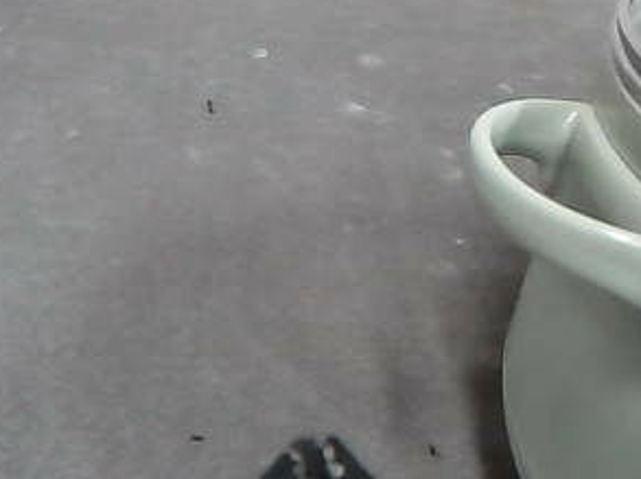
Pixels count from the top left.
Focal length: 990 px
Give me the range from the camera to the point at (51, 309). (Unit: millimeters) Around 351mm.
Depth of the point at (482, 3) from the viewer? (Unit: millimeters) It's roughly 678mm from the lens.
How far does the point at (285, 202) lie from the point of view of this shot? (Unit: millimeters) Roughly 430mm from the viewpoint.
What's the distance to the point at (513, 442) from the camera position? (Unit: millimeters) The depth is 279mm.
